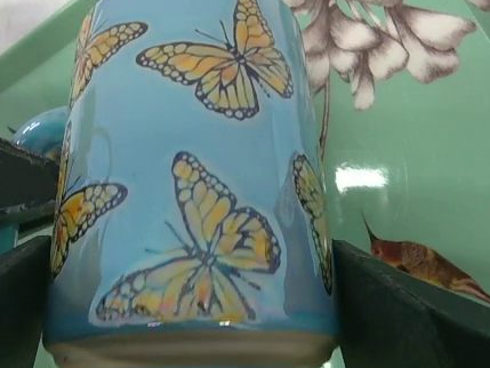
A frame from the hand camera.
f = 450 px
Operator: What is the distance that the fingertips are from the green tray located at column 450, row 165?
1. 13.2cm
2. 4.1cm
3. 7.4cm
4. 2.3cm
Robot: 1
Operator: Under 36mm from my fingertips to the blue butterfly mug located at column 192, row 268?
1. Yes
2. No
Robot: 2
